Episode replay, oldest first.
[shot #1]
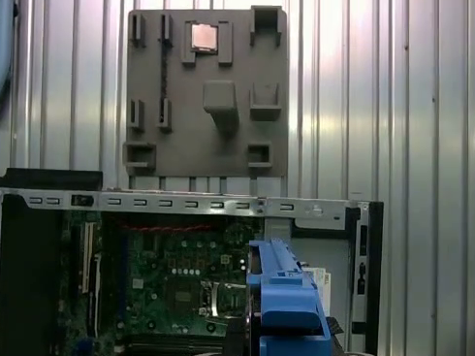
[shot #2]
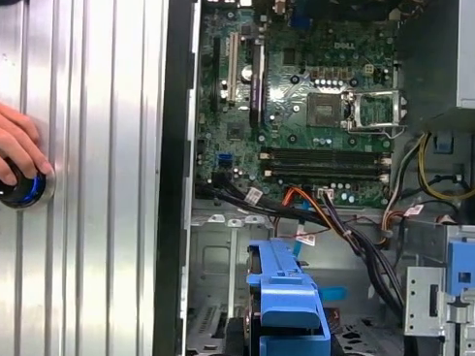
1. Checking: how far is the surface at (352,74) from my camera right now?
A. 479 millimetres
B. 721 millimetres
A
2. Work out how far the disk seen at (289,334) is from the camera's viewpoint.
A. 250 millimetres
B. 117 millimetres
B
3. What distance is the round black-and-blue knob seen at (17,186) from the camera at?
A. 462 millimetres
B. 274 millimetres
A
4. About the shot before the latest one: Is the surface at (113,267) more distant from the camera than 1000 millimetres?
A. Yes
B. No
B
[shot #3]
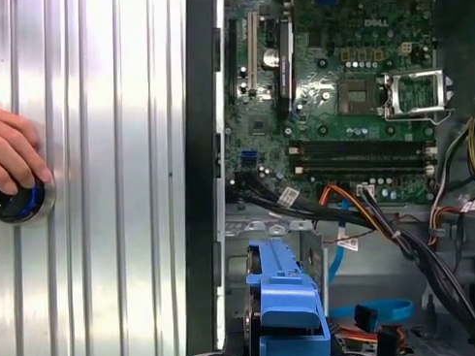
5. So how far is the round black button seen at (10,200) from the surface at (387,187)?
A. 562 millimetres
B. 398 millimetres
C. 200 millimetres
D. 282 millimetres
B
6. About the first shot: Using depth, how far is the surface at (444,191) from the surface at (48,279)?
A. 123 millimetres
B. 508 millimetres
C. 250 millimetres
B
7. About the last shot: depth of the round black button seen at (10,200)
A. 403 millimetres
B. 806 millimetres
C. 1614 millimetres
A
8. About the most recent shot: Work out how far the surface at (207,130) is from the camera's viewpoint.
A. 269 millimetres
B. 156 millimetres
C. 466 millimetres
A
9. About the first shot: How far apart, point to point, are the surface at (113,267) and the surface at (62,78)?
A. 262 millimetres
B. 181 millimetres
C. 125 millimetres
A
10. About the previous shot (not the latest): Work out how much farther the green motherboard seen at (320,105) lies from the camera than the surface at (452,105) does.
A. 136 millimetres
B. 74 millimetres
A
